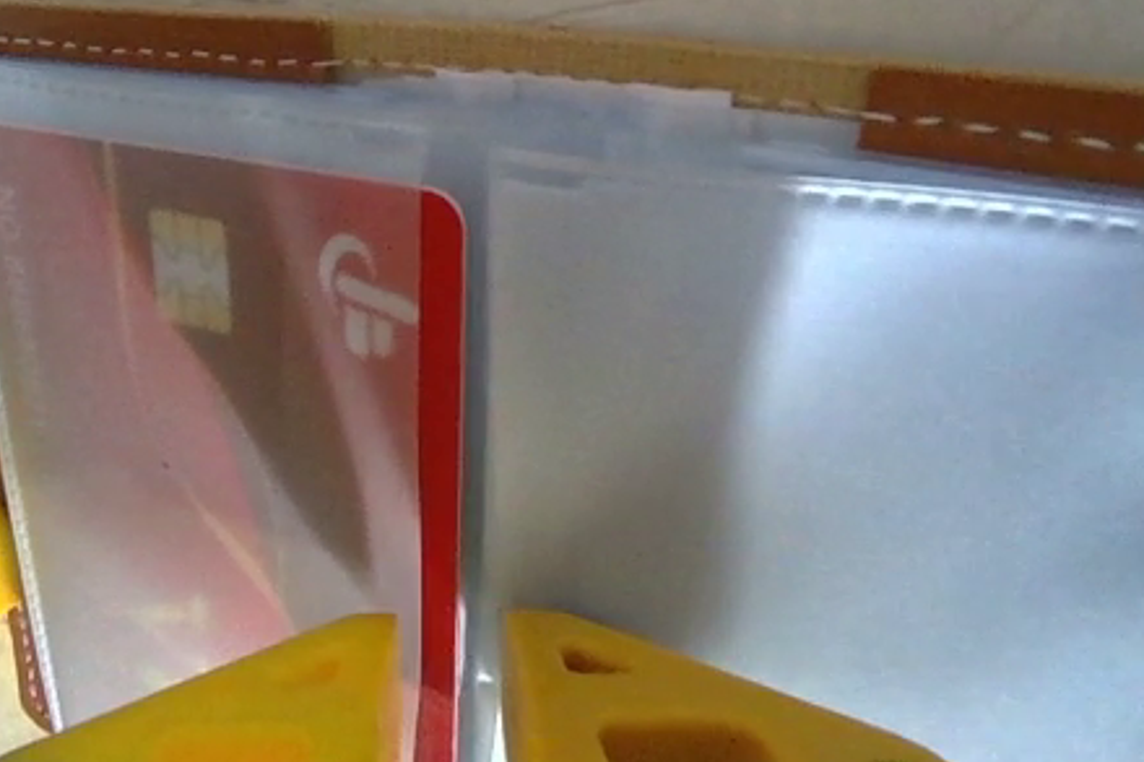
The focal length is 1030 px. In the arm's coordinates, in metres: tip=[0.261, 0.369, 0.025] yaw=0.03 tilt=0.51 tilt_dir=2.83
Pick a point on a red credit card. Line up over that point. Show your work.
Red credit card: pixel (227, 334)
Where the gripper would land: (457, 659)
Offset right in the image ≈ -0.022 m
Offset up in the image ≈ 0.029 m
Image right, in the arm's axes = (cos(yaw), sin(yaw)) = (cos(0.03), sin(0.03)) = (1.000, 0.030)
Image up, in the arm's axes = (-sin(yaw), cos(yaw)) = (-0.030, 1.000)
Move = offset right × image right + offset up × image up = -0.022 × (1.000, 0.030) + 0.029 × (-0.030, 1.000) = (-0.023, 0.028) m
New position = tip + move = (0.261, 0.369) + (-0.023, 0.028) = (0.238, 0.397) m
Distance to move = √((-0.023)² + 0.028²) = 0.036 m
Lined up to begin with (within 0.02 m)? 0.036 ≥ 0.02, so no
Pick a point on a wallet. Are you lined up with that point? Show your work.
Wallet: pixel (828, 373)
Where the gripper would land: (457, 659)
Offset right in the image ≈ 0.029 m
Offset up in the image ≈ 0.033 m
Image right, in the arm's axes = (cos(yaw), sin(yaw)) = (cos(0.03), sin(0.03)) = (1.000, 0.030)
Image up, in the arm's axes = (-sin(yaw), cos(yaw)) = (-0.030, 1.000)
Move = offset right × image right + offset up × image up = 0.029 × (1.000, 0.030) + 0.033 × (-0.030, 1.000) = (0.028, 0.034) m
New position = tip + move = (0.261, 0.369) + (0.028, 0.034) = (0.289, 0.403) m
Distance to move = √(0.028² + 0.034²) = 0.044 m
Lined up (within 0.02 m)? 0.044 ≥ 0.02, so no
